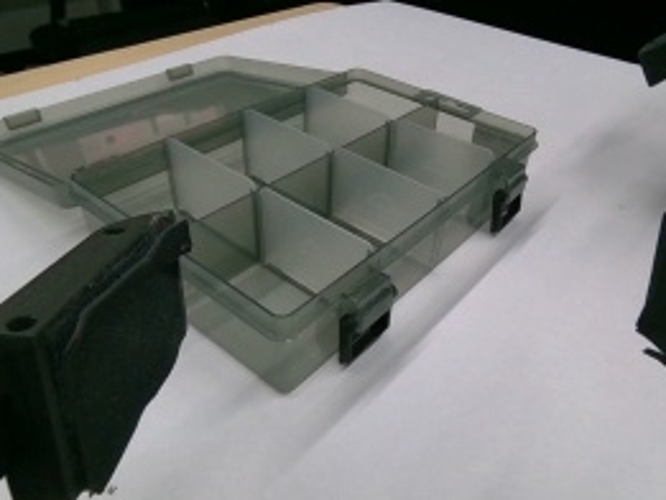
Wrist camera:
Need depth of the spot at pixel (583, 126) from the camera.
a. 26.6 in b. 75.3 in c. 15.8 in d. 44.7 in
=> c.
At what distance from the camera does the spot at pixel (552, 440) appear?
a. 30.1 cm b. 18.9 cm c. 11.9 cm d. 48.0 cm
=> b.
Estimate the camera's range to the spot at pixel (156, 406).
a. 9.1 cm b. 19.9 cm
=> b.
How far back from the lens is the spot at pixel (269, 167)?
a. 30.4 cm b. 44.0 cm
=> a.
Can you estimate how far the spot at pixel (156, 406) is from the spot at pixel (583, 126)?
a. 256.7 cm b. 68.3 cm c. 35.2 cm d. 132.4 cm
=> c.
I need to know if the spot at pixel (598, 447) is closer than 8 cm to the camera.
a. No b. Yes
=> a.
